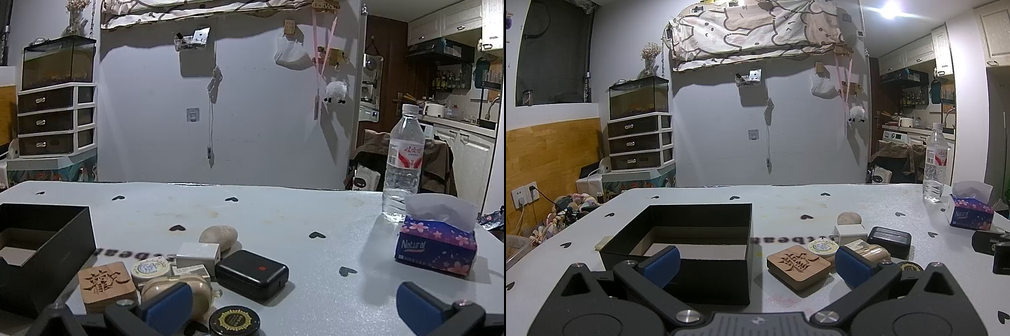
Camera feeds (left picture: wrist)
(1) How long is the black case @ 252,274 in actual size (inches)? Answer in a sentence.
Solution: At its longest, the black case @ 252,274 measures roughly 3.3 inches.
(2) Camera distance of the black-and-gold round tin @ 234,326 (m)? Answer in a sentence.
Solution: The distance between the lens and the black-and-gold round tin @ 234,326 is 0.272 metres.
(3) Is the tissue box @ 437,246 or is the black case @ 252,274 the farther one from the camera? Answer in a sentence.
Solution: In this photo, of the tissue box @ 437,246 and the black case @ 252,274, the more distant one is the tissue box.
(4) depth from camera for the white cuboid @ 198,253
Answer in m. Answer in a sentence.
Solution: In this image, the depth of the white cuboid @ 198,253 is roughly 0.376 metres.
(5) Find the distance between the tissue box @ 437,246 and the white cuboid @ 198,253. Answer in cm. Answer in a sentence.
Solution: The straight-line distance between the tissue box @ 437,246 and the white cuboid @ 198,253 is 31.9 centimetres.
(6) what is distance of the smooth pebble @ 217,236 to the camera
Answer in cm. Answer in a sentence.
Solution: Along the camera's viewing axis, the smooth pebble @ 217,236 is 42.8 centimetres out.
